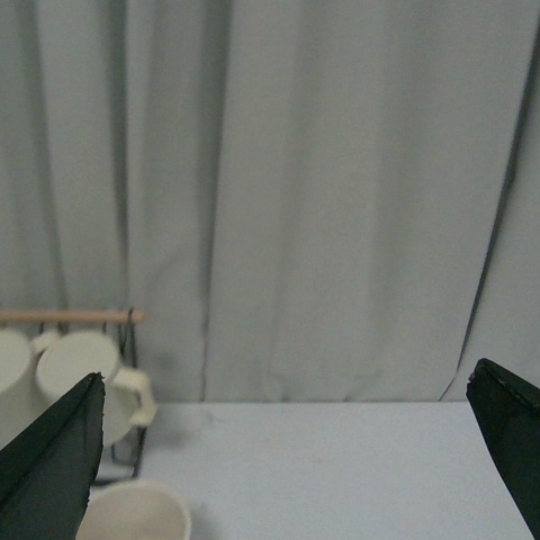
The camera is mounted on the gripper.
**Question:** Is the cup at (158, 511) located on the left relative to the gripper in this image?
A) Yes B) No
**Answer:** A) Yes

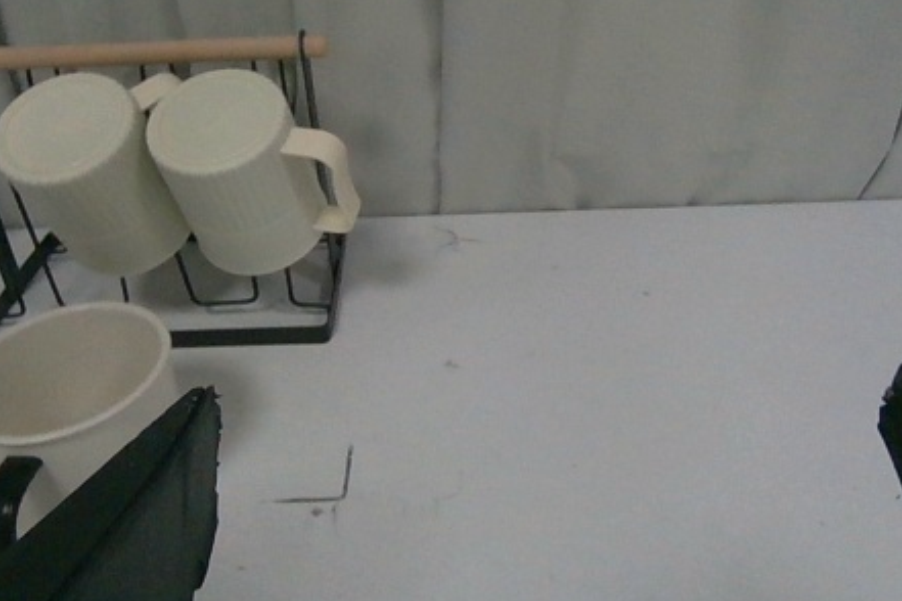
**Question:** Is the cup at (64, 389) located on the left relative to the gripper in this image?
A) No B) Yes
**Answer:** B) Yes

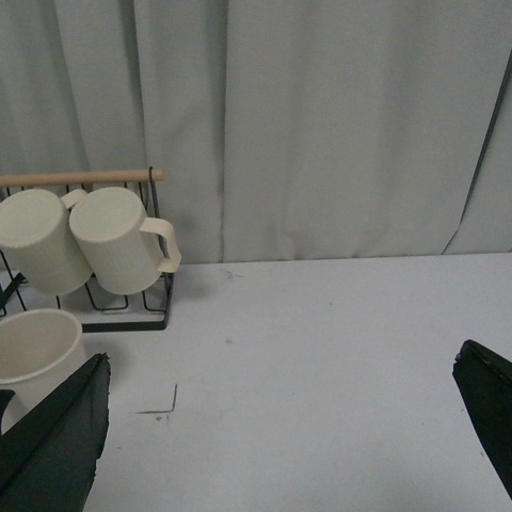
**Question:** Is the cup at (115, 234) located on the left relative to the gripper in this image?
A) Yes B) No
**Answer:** A) Yes

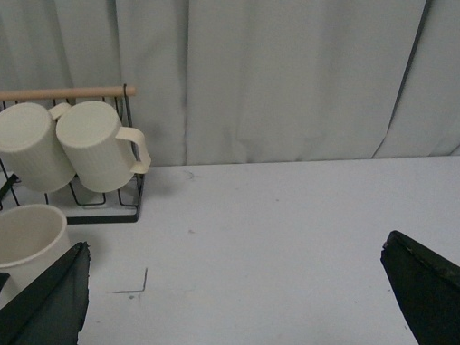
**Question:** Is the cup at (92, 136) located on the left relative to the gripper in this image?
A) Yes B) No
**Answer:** A) Yes

